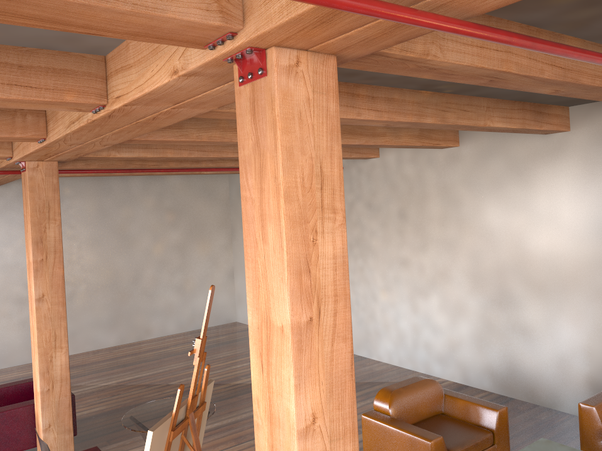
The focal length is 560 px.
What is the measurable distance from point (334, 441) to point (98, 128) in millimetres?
2551

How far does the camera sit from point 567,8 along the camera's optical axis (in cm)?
264

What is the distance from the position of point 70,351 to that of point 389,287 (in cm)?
594

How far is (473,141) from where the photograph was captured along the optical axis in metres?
6.97

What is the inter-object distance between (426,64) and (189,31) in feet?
3.81

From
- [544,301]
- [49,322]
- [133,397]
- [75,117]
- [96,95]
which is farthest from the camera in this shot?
[133,397]

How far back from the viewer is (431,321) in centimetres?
777

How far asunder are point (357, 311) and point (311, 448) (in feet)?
23.1

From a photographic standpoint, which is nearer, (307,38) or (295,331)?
(307,38)

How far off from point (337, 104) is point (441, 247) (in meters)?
5.75

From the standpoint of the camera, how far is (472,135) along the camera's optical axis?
6978 millimetres

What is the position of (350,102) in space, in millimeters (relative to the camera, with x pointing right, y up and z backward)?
(369, 917, -4093)

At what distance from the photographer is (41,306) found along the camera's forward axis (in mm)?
5583

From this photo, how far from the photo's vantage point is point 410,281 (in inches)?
316

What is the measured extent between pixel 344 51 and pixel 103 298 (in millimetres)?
9539

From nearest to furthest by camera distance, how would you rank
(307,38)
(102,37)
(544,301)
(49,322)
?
(307,38), (102,37), (49,322), (544,301)

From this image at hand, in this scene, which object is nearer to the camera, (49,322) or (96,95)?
(96,95)

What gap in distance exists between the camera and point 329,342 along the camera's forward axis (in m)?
2.08

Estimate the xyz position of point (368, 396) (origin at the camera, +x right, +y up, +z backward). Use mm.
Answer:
(865, -2176, -7179)

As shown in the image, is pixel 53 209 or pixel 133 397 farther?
pixel 133 397

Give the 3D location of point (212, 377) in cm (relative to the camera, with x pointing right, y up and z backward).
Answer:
(-130, -225, -836)

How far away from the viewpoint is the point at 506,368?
22.5 feet

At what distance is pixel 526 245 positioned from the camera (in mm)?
6509
